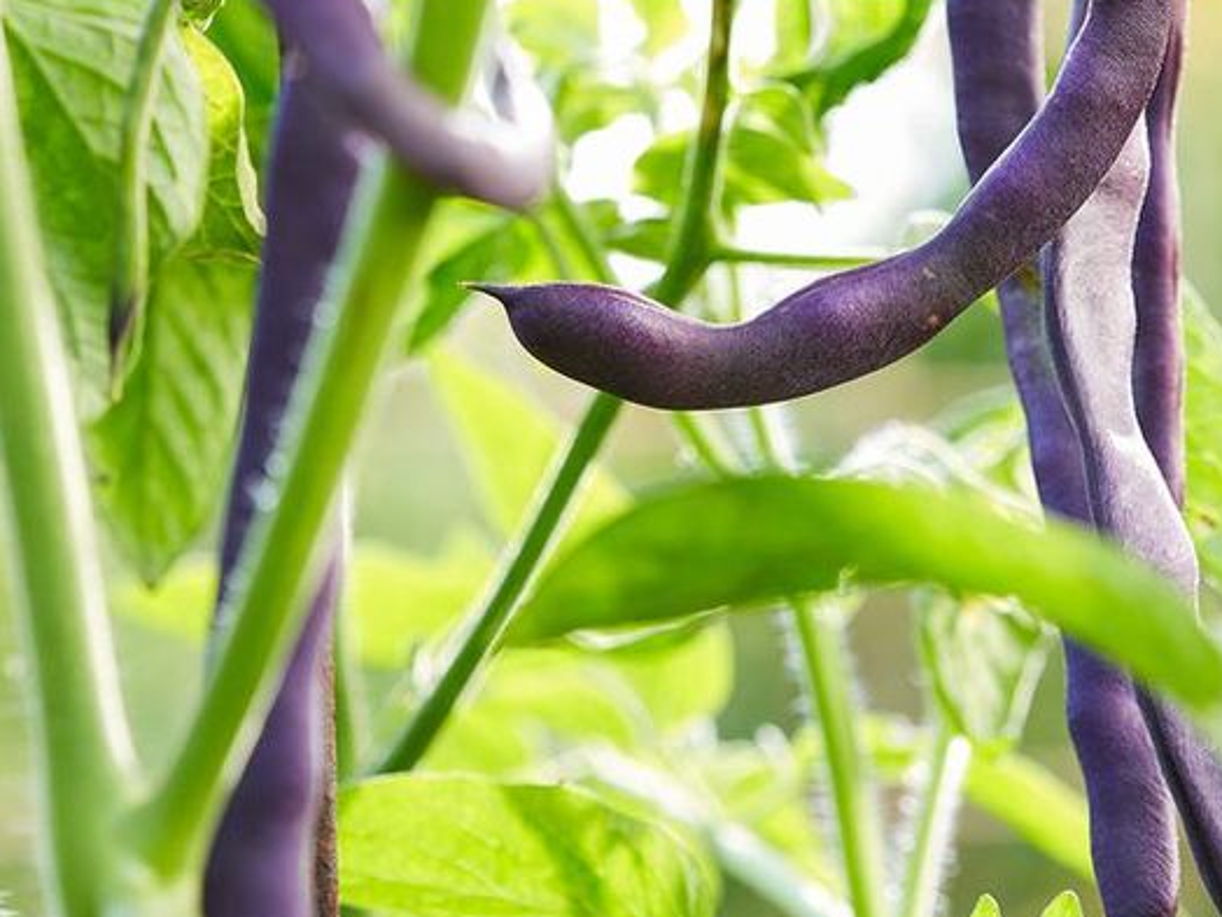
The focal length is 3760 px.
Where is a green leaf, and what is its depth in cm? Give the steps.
Location: (866, 547)
Edges: (558, 558), (1176, 593)
Apparent size = √((1176 − 558)² + (593 − 558)²) = 619 px
Real size ≈ 6.6 cm
Depth = focal length × real size / apparent size = 3760 × 6.6 / 619 = 40.1 cm
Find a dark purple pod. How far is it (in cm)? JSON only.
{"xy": [292, 724], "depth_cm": 42.2}
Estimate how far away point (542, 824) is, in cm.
63.4
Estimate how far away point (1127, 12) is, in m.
0.52
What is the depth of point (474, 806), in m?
0.63
